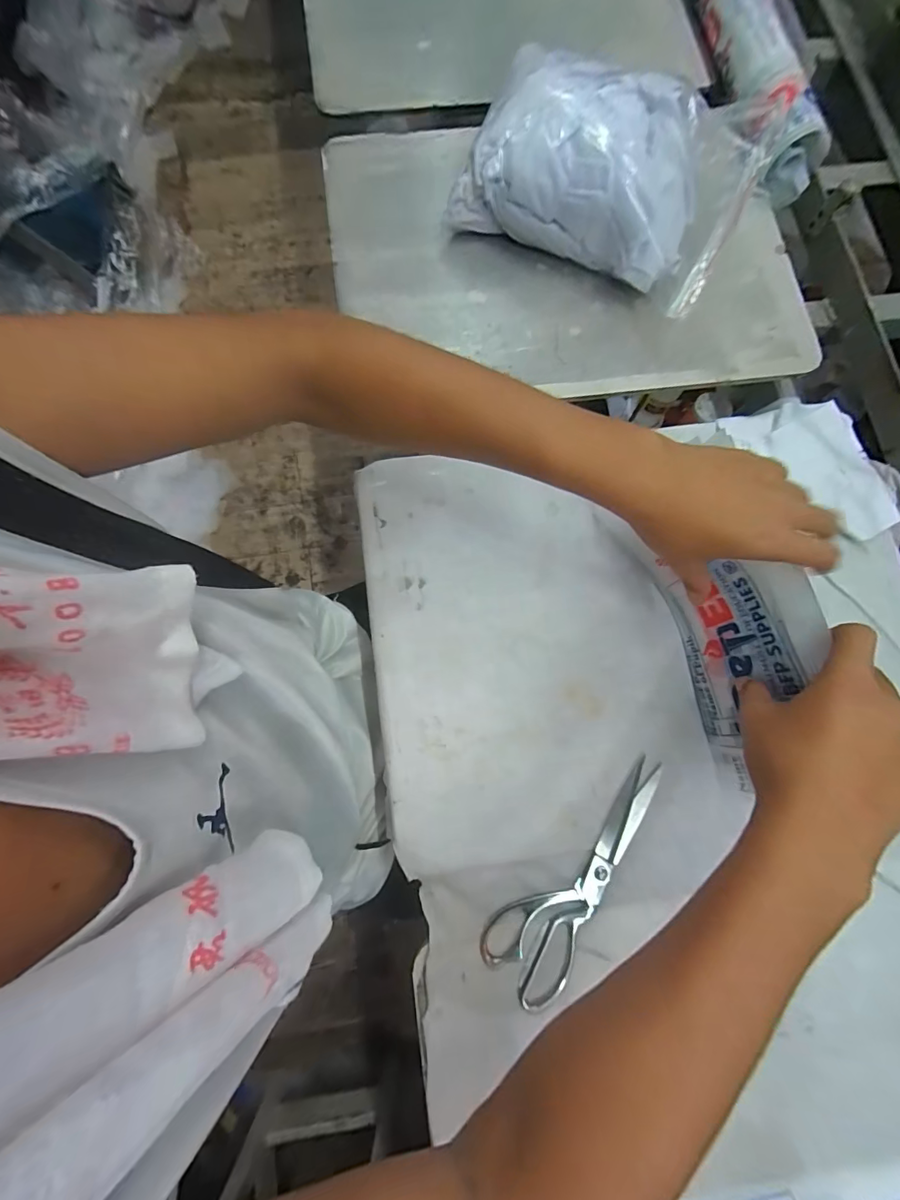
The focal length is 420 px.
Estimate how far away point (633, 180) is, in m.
0.409
